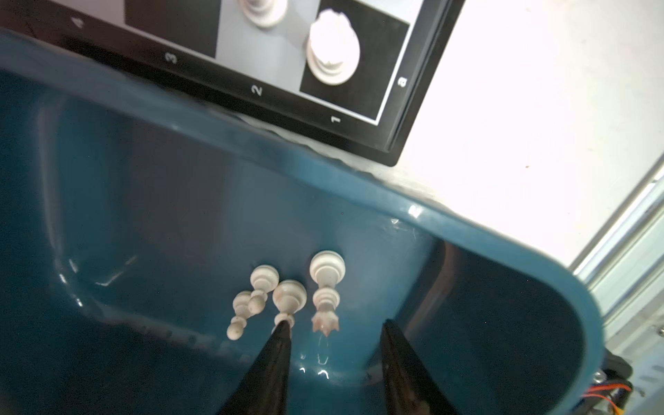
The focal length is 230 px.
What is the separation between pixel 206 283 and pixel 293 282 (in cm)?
5.3

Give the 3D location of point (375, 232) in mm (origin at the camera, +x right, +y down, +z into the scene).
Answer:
(23, 14, 127)

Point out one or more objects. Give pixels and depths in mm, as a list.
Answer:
- teal tray (395, 201): 51 mm

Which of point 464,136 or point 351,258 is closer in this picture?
point 464,136

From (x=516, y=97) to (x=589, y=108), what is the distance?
35 millimetres

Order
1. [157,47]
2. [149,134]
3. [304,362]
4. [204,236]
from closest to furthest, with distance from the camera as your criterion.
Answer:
1. [157,47]
2. [149,134]
3. [204,236]
4. [304,362]

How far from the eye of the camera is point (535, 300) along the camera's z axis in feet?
0.253

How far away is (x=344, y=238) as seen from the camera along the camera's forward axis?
12.8 centimetres

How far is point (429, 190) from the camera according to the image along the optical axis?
4.75 inches

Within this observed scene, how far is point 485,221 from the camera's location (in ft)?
0.417

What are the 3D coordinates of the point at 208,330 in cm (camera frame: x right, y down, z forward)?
(-8.3, 7.8, 15.4)

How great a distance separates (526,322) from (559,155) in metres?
0.080

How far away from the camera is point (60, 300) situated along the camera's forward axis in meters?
0.133

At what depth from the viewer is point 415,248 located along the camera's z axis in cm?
13.1

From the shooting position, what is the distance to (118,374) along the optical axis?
0.132 meters

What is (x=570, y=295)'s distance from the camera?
0.062 metres

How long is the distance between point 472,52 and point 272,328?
178 mm

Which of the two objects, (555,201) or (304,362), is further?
(304,362)
